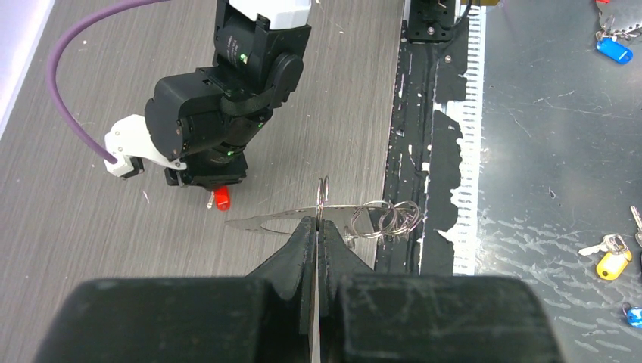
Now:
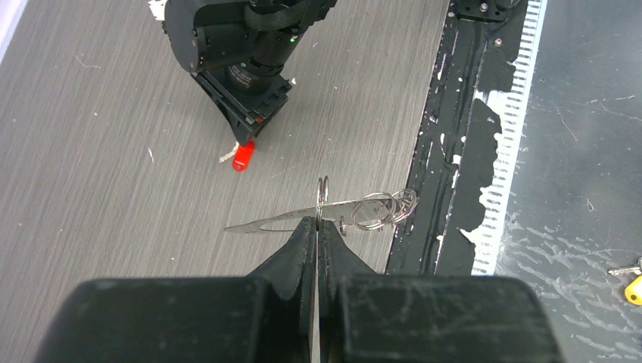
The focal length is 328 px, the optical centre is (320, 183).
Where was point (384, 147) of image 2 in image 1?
[359, 164]
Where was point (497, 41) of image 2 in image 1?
[447, 58]
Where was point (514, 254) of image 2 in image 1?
[490, 247]
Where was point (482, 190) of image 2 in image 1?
[452, 191]
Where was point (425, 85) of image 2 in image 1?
[389, 103]
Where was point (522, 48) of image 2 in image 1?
[469, 62]
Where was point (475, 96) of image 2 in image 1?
[435, 108]
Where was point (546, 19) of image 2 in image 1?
[487, 34]
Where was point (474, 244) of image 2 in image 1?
[452, 243]
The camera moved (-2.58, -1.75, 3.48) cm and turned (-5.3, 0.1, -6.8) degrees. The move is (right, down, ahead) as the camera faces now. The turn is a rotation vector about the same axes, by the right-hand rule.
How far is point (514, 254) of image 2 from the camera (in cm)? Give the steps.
In image 1: (490, 247)
Lens distortion: small
Corrected for the turn = (490, 247) rotated by (5.3, -0.1, 6.8) degrees = (480, 235)
Parallax in x = 480 - 514 = -34 px
Pixels from centre = 480 - 320 = 160 px
Depth = (focal length * move right - pixels from centre * move ahead) / parallax = (328 * (-2.58) - 160 * 3.48) / (-34) = (-846.24 - 556.8) / (-34) = -1403.04 / (-34) = 41.3 cm
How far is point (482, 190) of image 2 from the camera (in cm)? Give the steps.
In image 1: (452, 191)
Lens distortion: small
Corrected for the turn = (452, 191) rotated by (5.3, -0.1, 6.8) degrees = (451, 176)
Parallax in x = 451 - 482 = -31 px
Pixels from centre = 451 - 320 = 131 px
Depth = (focal length * move right - pixels from centre * move ahead) / parallax = (328 * (-2.58) - 131 * 3.48) / (-31) = (-846.24 - 455.88) / (-31) = -1302.12 / (-31) = 42.0 cm
